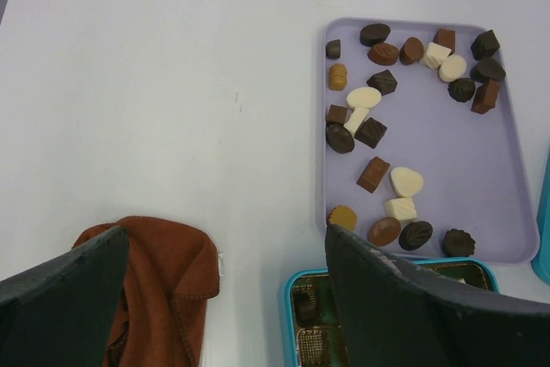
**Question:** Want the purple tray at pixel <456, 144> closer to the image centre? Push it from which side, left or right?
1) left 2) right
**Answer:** 2) right

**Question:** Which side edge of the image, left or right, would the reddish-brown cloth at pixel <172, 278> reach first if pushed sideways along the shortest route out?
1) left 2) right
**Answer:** 1) left

